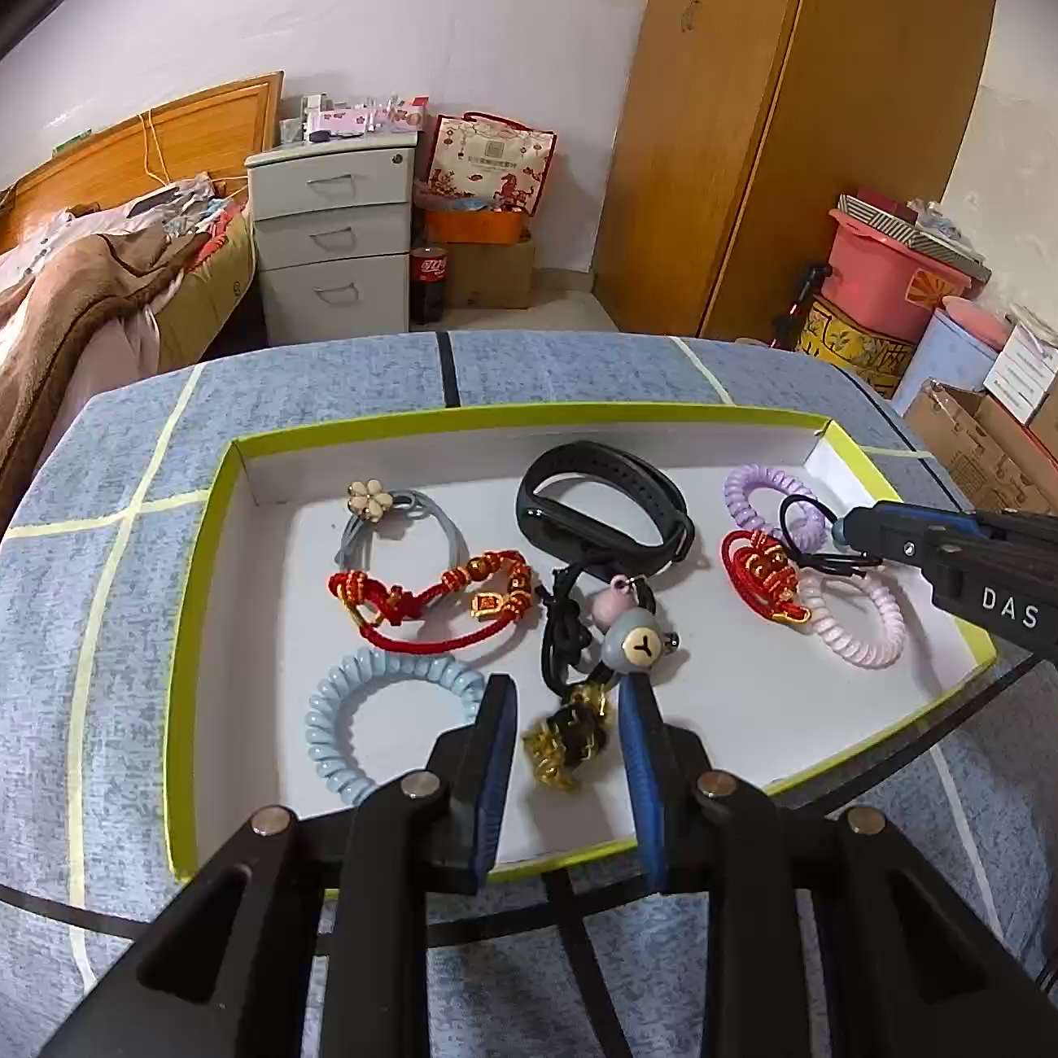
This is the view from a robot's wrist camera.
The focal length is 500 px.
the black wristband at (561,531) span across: 0.066m
